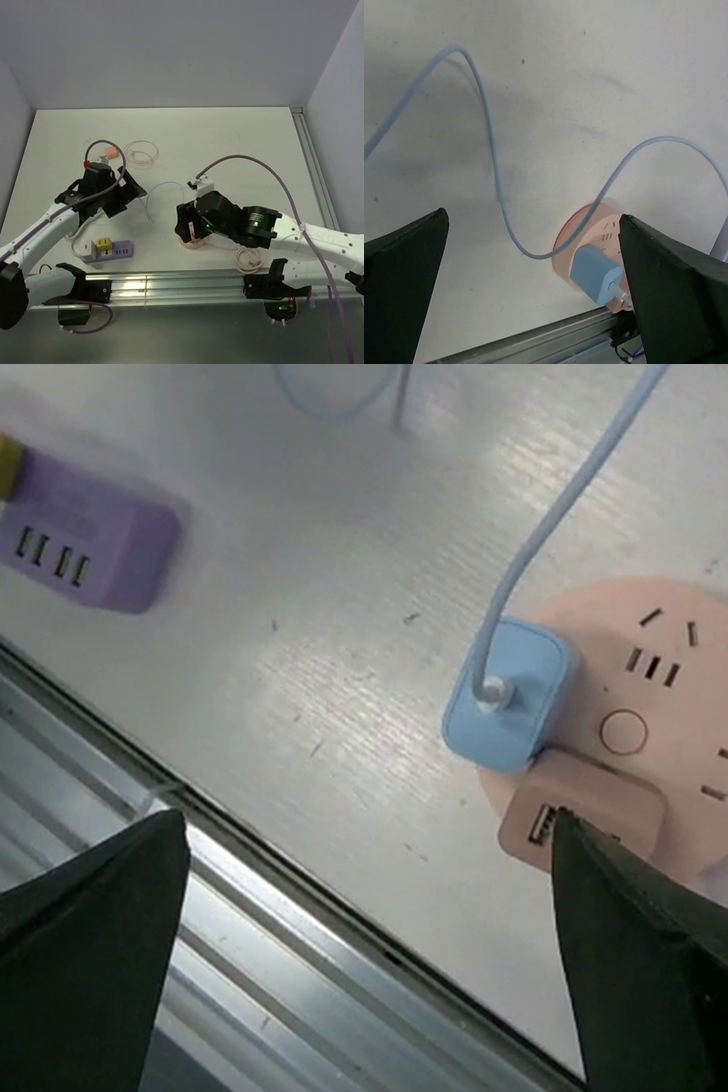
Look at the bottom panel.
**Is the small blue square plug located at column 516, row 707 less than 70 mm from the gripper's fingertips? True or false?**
false

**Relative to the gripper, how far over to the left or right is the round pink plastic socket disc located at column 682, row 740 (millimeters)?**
It comes to 96 mm to the right.

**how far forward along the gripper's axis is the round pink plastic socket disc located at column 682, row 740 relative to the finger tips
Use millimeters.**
78 mm or so.

